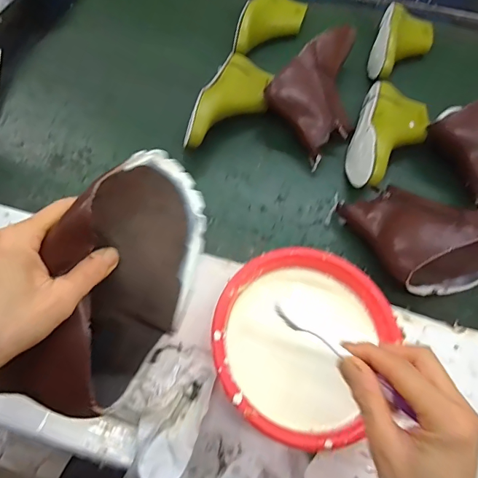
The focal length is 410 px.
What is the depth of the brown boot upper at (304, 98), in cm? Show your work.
Endpoints: (313, 38), (313, 171)
True span ≈ 23.4 cm
Apparent span = 171 − 38 = 133 px
Distance = focal length × true span ÷ apparent span = 410 × 23.4 ÷ 133 = 72.1 cm
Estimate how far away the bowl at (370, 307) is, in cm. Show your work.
Endpoints: (307, 247), (307, 451)
True span ≈ 22.4 cm
Apparent span = 451 − 247 = 204 px
Distance = focal length × true span ÷ apparent span = 410 × 22.4 ÷ 204 = 45.0 cm
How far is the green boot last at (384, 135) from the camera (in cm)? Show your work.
Endpoints: (390, 82), (354, 188)
True span ≈ 18.5 cm
Apparent span = √((390 − 354)² + (188 − 82)²) = 112 px
Distance = focal length × true span ÷ apparent span = 410 × 18.5 ÷ 112 = 67.7 cm
